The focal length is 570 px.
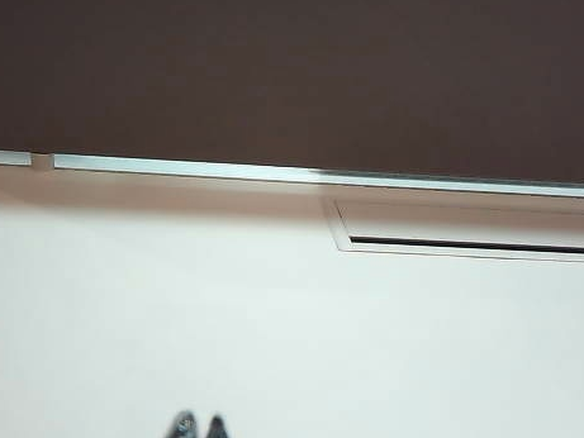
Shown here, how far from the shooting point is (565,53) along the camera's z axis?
1.957 feet

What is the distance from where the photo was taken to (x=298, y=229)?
21.83 inches

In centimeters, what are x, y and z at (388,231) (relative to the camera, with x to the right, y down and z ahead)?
(9.4, 1.2, 57.2)

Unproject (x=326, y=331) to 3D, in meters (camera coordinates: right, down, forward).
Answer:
(0.024, 0.080, 0.413)

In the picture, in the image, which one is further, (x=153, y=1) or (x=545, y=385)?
(x=153, y=1)

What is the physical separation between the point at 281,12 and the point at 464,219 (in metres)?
0.281

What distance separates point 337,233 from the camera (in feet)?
1.819

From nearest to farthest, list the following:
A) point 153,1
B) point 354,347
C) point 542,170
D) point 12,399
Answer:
1. point 12,399
2. point 354,347
3. point 153,1
4. point 542,170

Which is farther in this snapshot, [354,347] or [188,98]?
[188,98]

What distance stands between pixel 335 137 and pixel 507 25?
19.7 cm

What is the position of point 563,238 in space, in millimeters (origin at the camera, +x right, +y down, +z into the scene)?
(271, 19, 597)

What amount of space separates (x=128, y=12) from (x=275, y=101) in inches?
6.57

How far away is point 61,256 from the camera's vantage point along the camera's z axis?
465 mm

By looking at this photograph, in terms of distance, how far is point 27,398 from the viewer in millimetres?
324

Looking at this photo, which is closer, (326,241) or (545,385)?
(545,385)

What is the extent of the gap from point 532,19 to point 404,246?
0.256 metres

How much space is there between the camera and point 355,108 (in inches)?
23.84

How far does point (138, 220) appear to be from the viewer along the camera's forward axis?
0.537m

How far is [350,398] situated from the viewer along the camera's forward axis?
35.5 cm

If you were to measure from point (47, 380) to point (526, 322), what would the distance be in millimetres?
342

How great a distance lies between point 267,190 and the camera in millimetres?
631

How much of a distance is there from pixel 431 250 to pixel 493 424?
21.6cm

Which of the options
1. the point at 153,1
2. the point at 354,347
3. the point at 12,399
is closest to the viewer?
the point at 12,399
